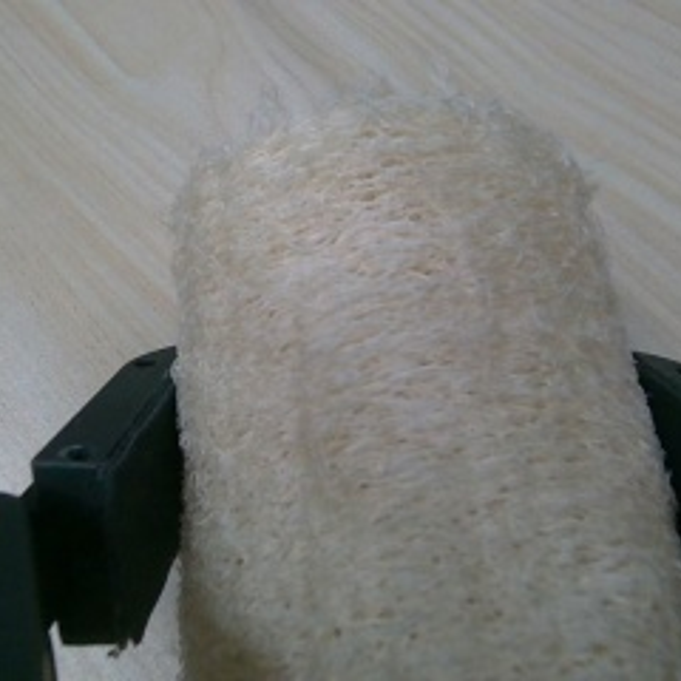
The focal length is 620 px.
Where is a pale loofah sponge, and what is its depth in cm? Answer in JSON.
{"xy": [412, 412], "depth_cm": 6.5}
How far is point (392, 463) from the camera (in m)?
0.063
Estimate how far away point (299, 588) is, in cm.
6.2
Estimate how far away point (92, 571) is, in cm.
6.6
